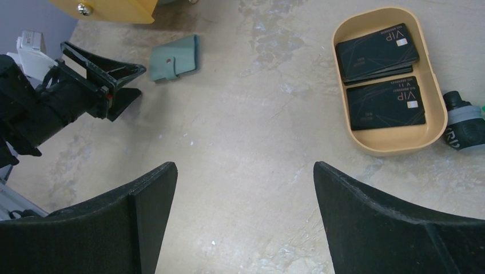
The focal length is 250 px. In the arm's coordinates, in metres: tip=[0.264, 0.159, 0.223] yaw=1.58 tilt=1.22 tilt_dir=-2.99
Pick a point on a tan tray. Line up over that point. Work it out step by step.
Tan tray: pixel (382, 142)
Spot straight below the gripper: (304, 194)
Offset right in the image ~ 0.104 m
Offset up in the image ~ 0.060 m
Image right, in the arm's axes = (cos(yaw), sin(yaw)) = (cos(1.58), sin(1.58)) = (-0.009, 1.000)
Image up, in the arm's axes = (-sin(yaw), cos(yaw)) = (-1.000, -0.009)
Move = offset right * image right + offset up * image up = 0.104 * (-0.009, 1.000) + 0.060 * (-1.000, -0.009) = (-0.061, 0.103) m
New position = tip + move = (0.264, 0.159) + (-0.061, 0.103) = (0.203, 0.262) m
Length of the move = sqrt((-0.061)**2 + 0.103**2) = 0.120 m
Lined up already (within 0.02 m)? 0.120 >= 0.02, so no
